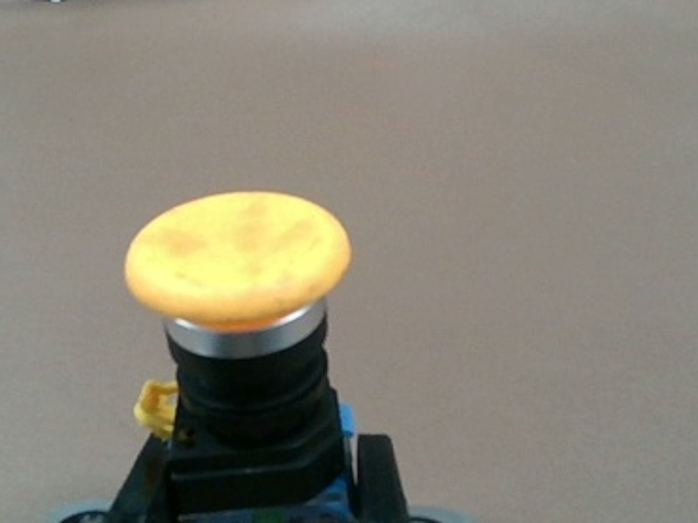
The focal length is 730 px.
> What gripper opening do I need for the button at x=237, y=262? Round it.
0.04 m
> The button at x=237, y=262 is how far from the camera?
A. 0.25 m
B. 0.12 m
B.
